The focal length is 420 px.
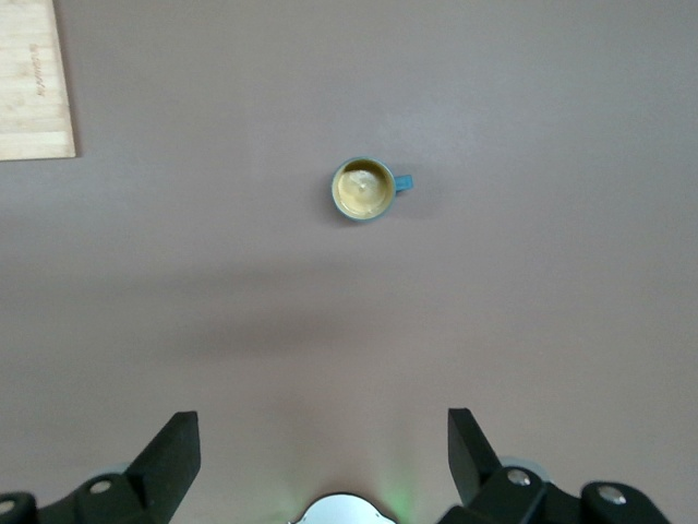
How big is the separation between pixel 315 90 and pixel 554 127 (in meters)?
0.35

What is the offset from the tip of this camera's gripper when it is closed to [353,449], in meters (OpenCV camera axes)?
(0.014, 0.250, 0.539)

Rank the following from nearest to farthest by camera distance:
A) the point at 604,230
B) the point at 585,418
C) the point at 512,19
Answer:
the point at 512,19
the point at 604,230
the point at 585,418

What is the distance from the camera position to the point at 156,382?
690 millimetres

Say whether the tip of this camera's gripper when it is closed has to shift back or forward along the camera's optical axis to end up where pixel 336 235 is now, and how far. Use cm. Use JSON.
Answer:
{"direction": "forward", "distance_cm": 47.6}

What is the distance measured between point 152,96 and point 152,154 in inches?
3.24

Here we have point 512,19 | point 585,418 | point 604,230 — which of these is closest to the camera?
point 512,19

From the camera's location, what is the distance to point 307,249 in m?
0.65

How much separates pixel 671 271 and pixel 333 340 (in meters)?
0.53

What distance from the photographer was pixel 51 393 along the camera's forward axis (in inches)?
27.47

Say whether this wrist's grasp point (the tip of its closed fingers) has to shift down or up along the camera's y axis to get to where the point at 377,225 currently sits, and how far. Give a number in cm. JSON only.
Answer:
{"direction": "up", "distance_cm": 11.7}

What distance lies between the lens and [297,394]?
0.69m

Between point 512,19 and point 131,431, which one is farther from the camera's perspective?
point 131,431

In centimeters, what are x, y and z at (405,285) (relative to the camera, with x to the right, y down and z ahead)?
(8.2, 3.3, 65.1)

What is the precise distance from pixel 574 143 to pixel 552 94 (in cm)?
7.7

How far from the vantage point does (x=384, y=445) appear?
2.299ft

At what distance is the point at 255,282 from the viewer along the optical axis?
0.66m

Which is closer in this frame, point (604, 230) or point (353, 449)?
point (604, 230)

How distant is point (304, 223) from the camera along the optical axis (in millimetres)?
638

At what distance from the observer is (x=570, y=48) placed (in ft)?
1.92

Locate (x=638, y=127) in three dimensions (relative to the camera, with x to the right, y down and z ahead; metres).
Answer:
(0.413, -0.196, 0.601)

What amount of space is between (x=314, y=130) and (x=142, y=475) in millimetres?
559

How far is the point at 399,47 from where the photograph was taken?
1.937 ft

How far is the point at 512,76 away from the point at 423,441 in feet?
1.90

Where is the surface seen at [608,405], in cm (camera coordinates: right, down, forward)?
(41.6, 23.0, 67.8)

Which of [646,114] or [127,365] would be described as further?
[127,365]

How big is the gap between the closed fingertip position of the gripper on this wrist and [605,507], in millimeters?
98
